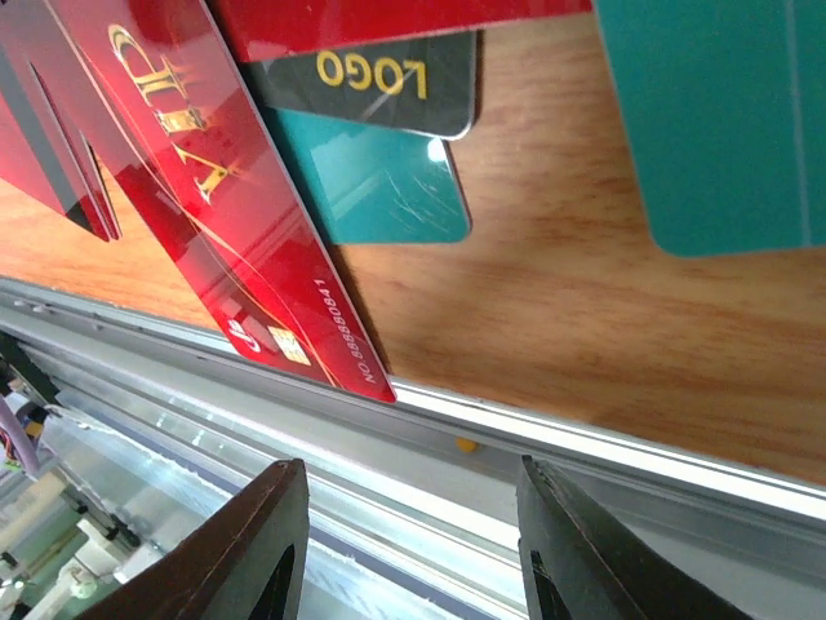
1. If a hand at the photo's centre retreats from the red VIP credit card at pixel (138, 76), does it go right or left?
Right.
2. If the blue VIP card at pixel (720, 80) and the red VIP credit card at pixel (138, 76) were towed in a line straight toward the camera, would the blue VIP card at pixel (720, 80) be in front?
Yes.
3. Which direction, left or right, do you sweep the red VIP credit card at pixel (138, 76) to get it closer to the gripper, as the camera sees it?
Right.
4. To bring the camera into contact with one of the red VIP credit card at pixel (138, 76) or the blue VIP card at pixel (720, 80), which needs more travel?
The red VIP credit card.
